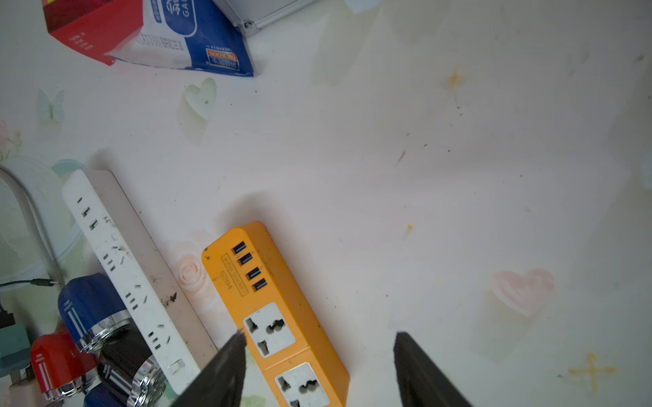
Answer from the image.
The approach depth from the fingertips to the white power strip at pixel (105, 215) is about 13 centimetres.
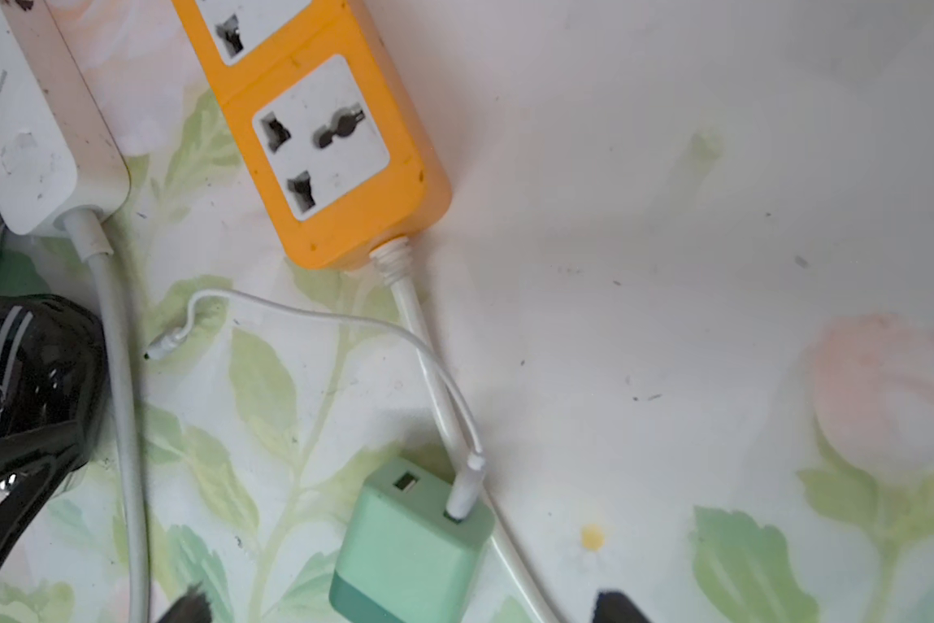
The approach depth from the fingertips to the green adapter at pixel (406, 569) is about 5 centimetres.
